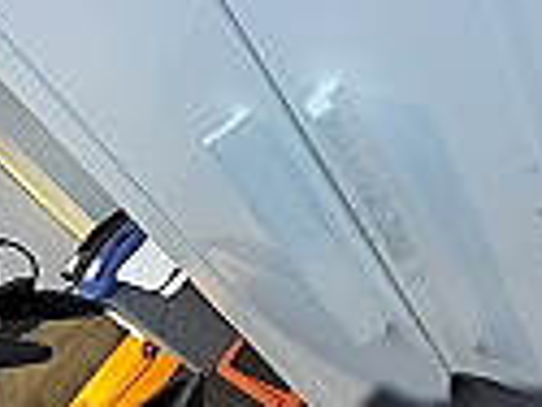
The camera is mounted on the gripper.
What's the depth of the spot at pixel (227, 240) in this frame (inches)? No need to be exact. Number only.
15
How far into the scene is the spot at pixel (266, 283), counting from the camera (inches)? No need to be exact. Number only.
16
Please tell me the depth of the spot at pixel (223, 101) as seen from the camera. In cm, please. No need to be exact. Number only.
23
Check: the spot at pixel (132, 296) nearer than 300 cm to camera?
Yep
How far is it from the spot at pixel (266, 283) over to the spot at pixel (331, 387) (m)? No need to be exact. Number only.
0.26
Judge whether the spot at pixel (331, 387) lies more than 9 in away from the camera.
Yep
